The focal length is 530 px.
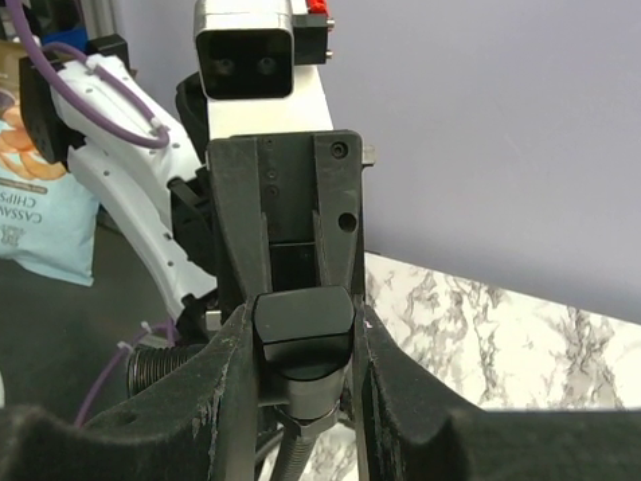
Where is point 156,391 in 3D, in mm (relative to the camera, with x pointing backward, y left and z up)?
(-88, 28, -25)

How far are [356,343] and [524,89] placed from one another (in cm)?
54.0

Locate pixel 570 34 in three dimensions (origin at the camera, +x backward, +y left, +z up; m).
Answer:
(-0.529, -0.253, 0.209)

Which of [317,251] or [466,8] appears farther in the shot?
[466,8]

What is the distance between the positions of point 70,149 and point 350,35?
0.32m

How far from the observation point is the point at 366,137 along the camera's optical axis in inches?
26.57

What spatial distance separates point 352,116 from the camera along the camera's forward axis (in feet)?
2.16

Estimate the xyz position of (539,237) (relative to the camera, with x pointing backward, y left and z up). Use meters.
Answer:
(-0.704, -0.296, 0.004)

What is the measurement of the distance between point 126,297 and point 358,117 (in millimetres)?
364

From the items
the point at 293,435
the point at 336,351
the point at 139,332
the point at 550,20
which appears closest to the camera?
the point at 336,351

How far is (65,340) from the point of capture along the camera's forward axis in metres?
0.60

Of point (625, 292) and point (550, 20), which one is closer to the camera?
point (550, 20)

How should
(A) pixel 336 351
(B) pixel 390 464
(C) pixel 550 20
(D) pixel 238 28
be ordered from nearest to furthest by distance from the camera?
1. (B) pixel 390 464
2. (A) pixel 336 351
3. (D) pixel 238 28
4. (C) pixel 550 20

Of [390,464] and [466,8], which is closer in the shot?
[390,464]

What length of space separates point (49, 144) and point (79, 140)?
0.03m

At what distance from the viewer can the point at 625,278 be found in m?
0.71

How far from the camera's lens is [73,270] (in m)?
0.66

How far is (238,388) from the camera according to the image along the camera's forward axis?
0.10 metres

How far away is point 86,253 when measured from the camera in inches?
25.98

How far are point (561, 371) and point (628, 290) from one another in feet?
0.59

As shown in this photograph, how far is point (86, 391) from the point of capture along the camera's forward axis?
56.5cm

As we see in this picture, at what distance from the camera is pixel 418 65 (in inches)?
23.37

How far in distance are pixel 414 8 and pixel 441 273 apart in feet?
1.17
